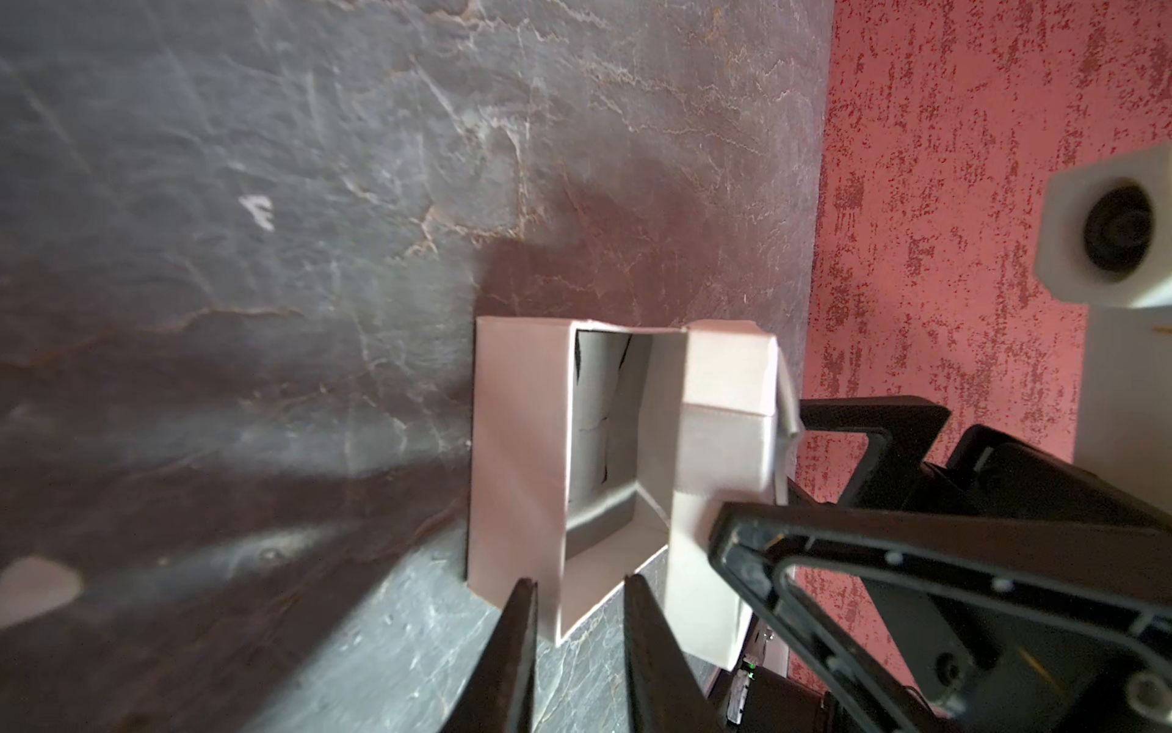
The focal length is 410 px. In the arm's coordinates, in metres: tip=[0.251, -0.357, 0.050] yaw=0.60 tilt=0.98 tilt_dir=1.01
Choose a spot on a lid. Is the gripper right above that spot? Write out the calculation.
Lid: pixel (724, 438)
Going straight down, the gripper lands at: (516, 564)
Error right in the image ≈ 0.019 m
Error up in the image ≈ 0.035 m
Image right, in the arm's axes = (cos(yaw), sin(yaw)) = (cos(0.60), sin(0.60)) = (0.825, 0.565)
Image up, in the arm's axes = (-sin(yaw), cos(yaw)) = (-0.565, 0.825)
Move = error right * image right + error up * image up = 0.019 * (0.825, 0.565) + 0.035 * (-0.565, 0.825) = (-0.004, 0.040) m
Goal = tip + move = (0.251, -0.357) + (-0.004, 0.040) = (0.247, -0.317) m
Length of the move = sqrt((-0.004)^2 + 0.040^2) = 0.040 m
Lined up (within 0.02 m)? 0.040 >= 0.02, so no
